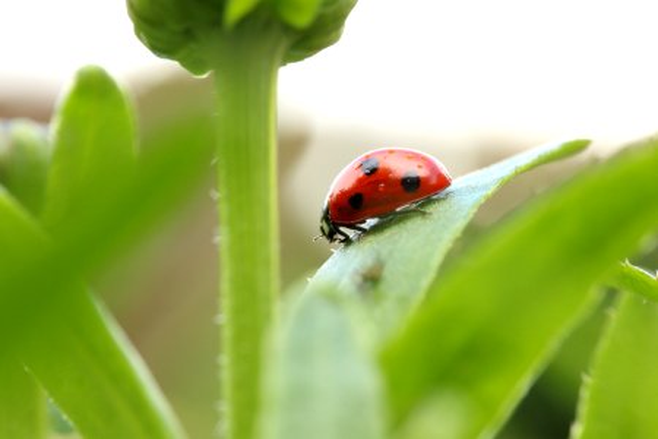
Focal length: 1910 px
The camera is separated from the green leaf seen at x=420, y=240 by 9.5cm.
